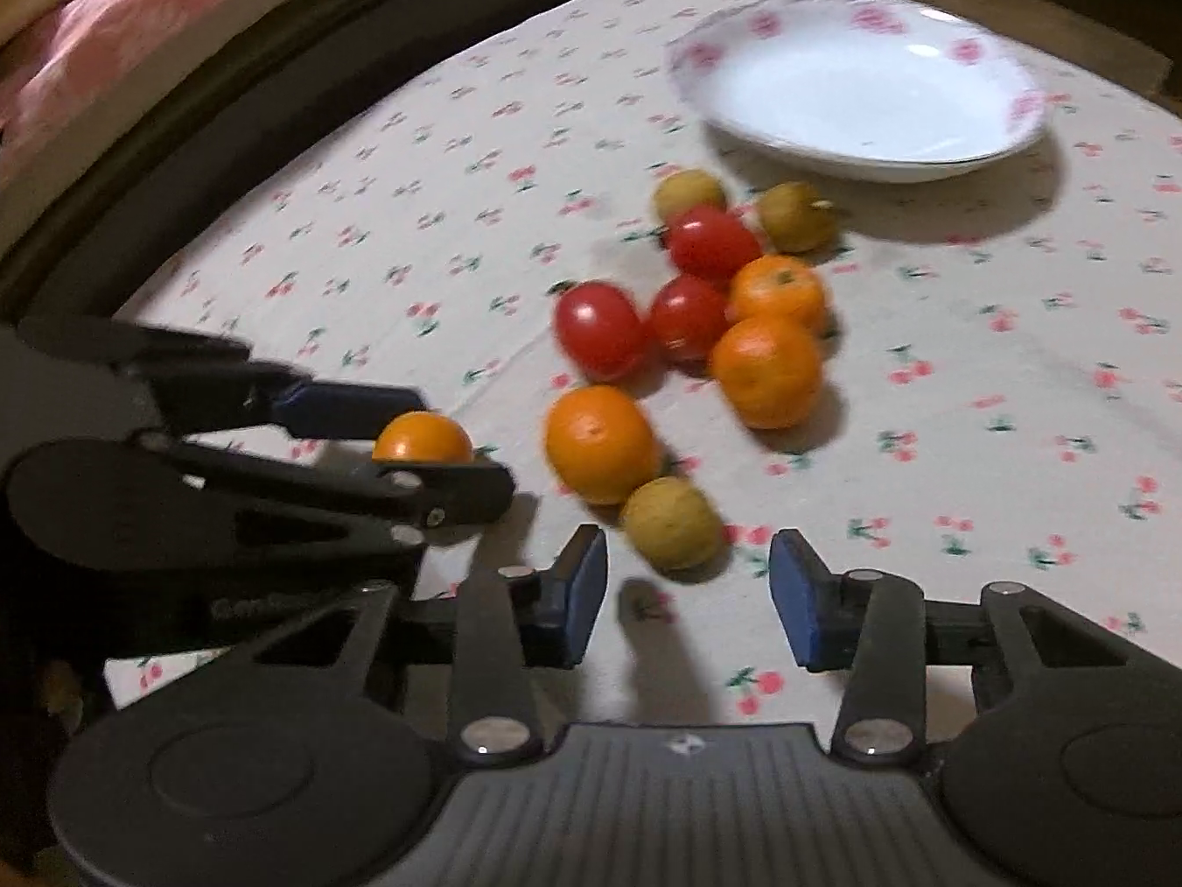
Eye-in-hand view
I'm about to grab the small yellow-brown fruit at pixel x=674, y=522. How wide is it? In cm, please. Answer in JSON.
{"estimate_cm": 2.4}
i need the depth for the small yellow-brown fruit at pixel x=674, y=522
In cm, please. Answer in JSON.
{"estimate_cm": 17.1}
